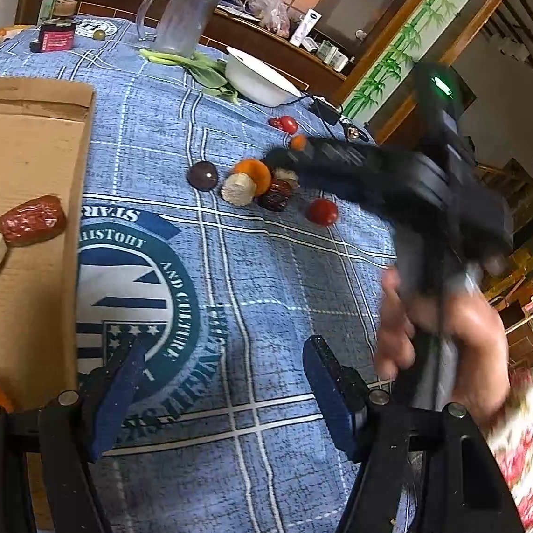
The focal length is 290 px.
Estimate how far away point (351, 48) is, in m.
0.818
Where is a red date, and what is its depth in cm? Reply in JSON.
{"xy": [32, 227], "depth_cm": 13.4}
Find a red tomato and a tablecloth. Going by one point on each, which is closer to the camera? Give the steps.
Red tomato: pixel (322, 212), depth: about 28.6 cm
Tablecloth: pixel (272, 276), depth: about 22.1 cm
Comparison: 22.1 < 28.6
Closer to the camera: tablecloth
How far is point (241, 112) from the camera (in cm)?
34.9
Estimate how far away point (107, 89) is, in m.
0.265
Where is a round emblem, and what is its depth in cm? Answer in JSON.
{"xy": [141, 295], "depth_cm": 16.7}
